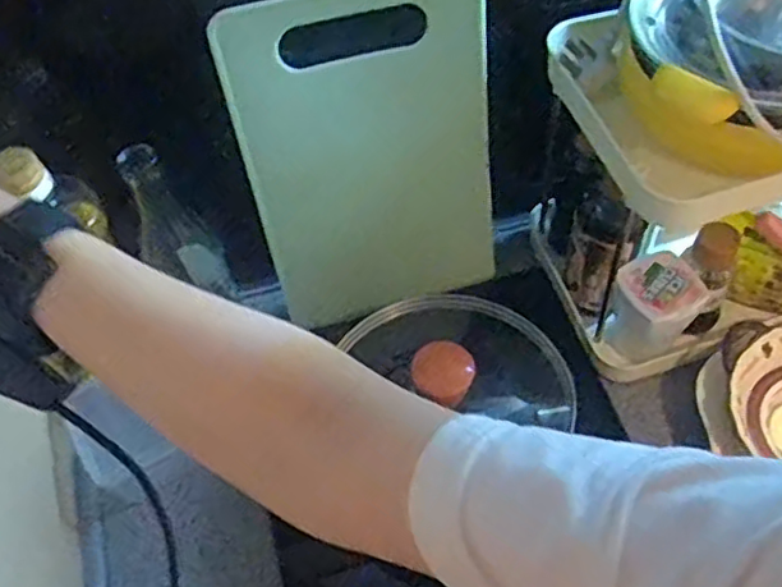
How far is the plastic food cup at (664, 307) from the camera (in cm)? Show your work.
Endpoints: (690, 260), (607, 346)
Real size ≈ 10.0 cm
Size in pixels = sqrt((690 - 607)^2 + (346 - 260)^2) = 120 px
Focal length ≈ 780 px
Depth = focal length * real size / size in pixels = 780 * 10.0 / 120 = 65.0 cm
